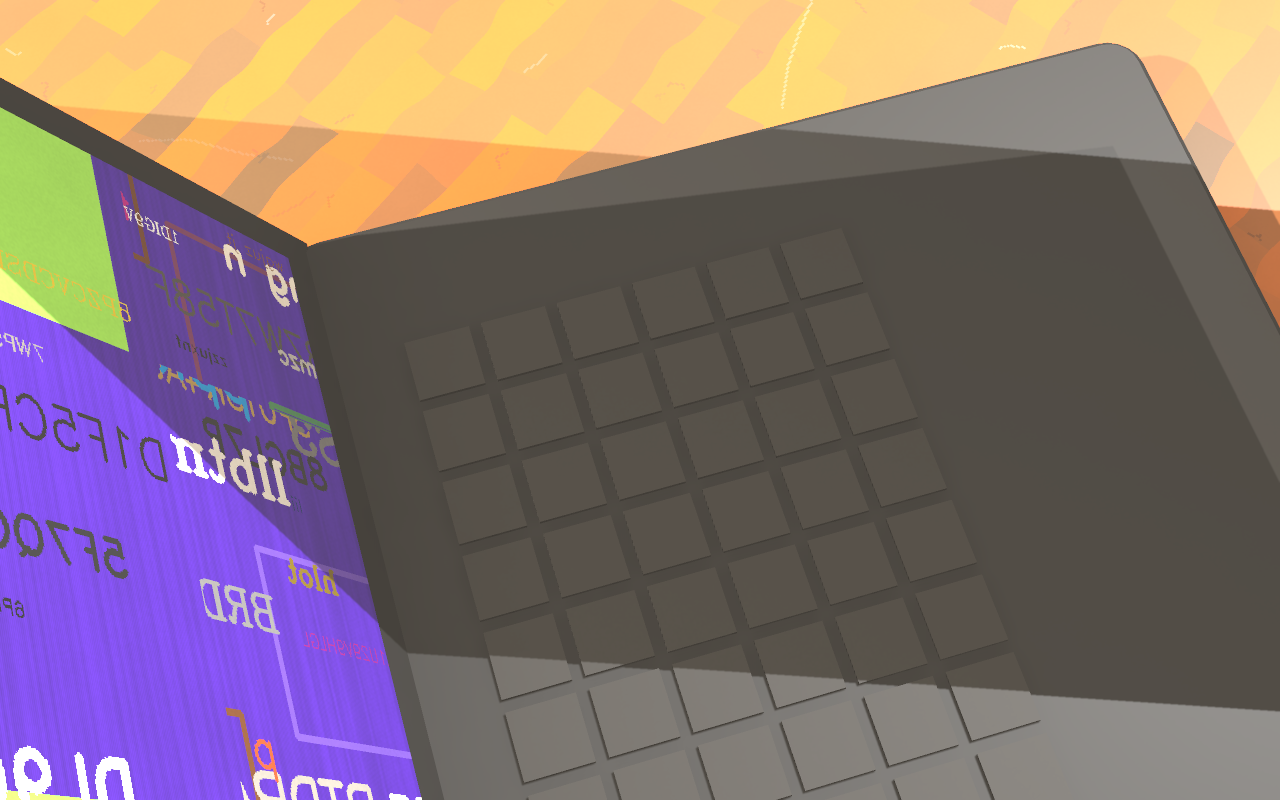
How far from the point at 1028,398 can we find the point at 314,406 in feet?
0.55

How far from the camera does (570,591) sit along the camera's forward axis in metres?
0.41

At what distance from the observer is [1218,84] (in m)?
0.48

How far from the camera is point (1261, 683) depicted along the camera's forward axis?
0.40m

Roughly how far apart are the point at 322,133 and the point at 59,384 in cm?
15.9

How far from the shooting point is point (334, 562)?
38.9 centimetres

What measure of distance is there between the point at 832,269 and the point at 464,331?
9.1 centimetres

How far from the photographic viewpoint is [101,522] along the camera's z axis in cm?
32.5

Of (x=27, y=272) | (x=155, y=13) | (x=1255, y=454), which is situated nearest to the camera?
(x=27, y=272)

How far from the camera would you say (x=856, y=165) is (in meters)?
0.46

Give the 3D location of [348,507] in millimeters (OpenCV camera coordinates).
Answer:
(-65, 24, 405)

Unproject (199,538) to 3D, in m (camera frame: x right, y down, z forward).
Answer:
(-0.085, 0.027, 0.349)

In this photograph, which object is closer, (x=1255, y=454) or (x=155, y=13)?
(x=1255, y=454)

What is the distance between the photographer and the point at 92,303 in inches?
13.94

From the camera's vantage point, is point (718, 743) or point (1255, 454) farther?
point (1255, 454)

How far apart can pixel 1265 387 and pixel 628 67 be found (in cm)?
18.3

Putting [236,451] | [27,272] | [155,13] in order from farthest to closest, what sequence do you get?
[155,13], [236,451], [27,272]

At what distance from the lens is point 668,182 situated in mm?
453

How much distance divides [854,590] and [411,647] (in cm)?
10.0

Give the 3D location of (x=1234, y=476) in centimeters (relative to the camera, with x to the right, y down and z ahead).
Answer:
(13.8, 1.8, 41.7)

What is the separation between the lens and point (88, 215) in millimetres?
367

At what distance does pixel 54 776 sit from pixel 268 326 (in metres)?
0.15

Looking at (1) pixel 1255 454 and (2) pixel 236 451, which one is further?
(1) pixel 1255 454
